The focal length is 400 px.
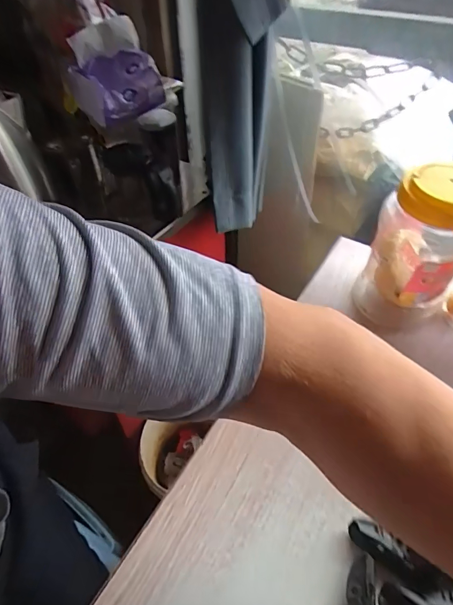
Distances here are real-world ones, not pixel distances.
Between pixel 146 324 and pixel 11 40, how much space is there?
70.4 cm

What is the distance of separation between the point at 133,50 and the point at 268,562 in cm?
67.7

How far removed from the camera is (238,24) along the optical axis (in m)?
0.491

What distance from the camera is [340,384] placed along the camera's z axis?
19.3 cm

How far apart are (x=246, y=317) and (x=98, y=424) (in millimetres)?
786

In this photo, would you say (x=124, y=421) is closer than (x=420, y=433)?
No

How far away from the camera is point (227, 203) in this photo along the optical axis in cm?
69.8

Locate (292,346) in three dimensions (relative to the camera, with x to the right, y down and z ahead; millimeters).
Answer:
(34, 23, 206)

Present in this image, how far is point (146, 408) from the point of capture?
218 mm

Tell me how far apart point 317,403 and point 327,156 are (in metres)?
0.878

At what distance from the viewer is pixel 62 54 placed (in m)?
0.621

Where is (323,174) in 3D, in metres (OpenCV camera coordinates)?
(0.247, -0.325, 1.015)

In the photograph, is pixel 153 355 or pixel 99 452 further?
pixel 99 452

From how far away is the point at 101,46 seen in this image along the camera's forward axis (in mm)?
579

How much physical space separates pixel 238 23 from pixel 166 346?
0.469m

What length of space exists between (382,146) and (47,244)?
35.71 inches

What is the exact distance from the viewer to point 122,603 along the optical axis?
0.990 ft

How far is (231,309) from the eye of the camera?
8.15 inches

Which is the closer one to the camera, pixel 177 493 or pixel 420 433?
pixel 420 433

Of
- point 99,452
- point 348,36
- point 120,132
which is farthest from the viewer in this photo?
point 99,452

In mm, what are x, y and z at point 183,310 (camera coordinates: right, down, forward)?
(-21, 4, 198)

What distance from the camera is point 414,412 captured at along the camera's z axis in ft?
0.600

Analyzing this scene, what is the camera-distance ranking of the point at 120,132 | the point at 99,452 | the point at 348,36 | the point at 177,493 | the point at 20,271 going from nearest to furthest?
the point at 20,271 → the point at 177,493 → the point at 120,132 → the point at 348,36 → the point at 99,452
